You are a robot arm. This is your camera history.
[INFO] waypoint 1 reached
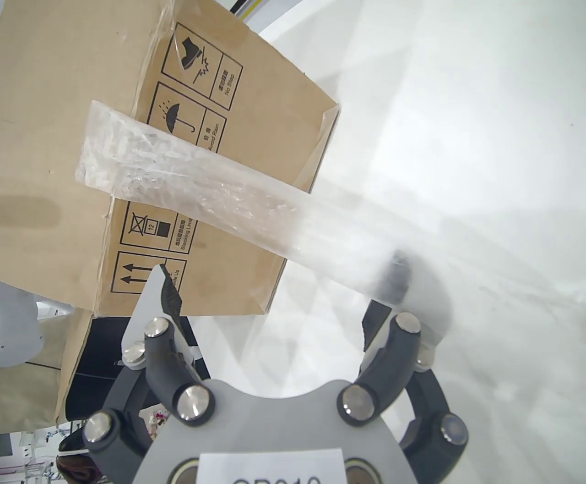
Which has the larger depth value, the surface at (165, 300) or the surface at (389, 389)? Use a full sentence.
From the camera's viewpoint, the farther of the surface at (165, 300) and the surface at (389, 389) is the surface at (165, 300).

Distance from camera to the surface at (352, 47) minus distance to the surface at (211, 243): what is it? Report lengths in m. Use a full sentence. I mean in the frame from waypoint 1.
The difference in camera distance, the surface at (352, 47) minus the surface at (211, 243), is 0.029m.

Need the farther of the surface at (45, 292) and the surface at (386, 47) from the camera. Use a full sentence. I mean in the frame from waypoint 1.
Between the surface at (386, 47) and the surface at (45, 292), the one that lies farther from the camera is the surface at (386, 47).

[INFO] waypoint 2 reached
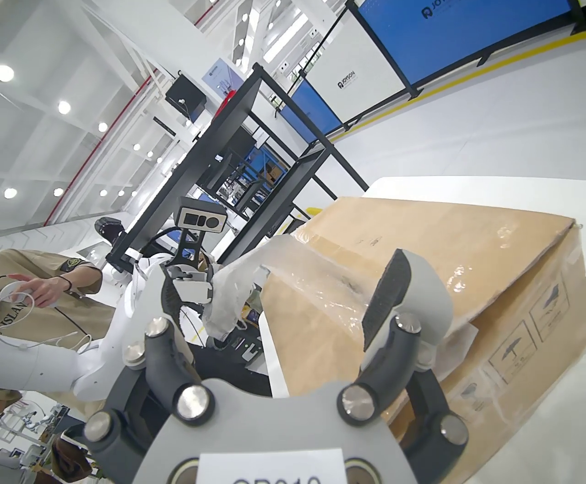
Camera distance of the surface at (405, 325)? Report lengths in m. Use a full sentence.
The camera depth at the surface at (405, 325) is 0.072m.

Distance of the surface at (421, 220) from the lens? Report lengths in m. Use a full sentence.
The range from the camera to the surface at (421, 220) is 0.213m.

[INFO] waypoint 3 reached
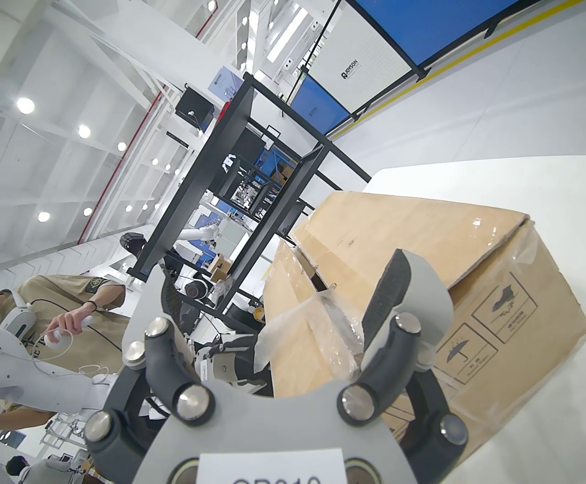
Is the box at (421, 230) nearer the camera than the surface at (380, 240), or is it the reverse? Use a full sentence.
Checking the box at (421, 230) against the surface at (380, 240), the one with less depth is the box at (421, 230).

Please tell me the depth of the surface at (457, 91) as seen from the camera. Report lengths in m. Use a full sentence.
The estimated depth of the surface at (457, 91) from the camera is 1.552m.

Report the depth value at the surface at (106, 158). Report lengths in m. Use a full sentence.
Measured from the camera, the surface at (106, 158) is 4.425m away.

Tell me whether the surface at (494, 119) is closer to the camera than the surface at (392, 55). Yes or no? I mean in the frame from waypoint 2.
Yes

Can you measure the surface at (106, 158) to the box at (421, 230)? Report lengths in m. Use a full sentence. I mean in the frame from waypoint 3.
The surface at (106, 158) and the box at (421, 230) sit about 5.968m from each other.

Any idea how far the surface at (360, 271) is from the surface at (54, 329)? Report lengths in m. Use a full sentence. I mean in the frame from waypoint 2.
The distance separating the surface at (360, 271) and the surface at (54, 329) is roughly 0.892m.

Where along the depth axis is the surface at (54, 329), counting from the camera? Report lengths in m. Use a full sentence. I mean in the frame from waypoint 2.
Along the camera's viewing axis, the surface at (54, 329) is 0.620m out.

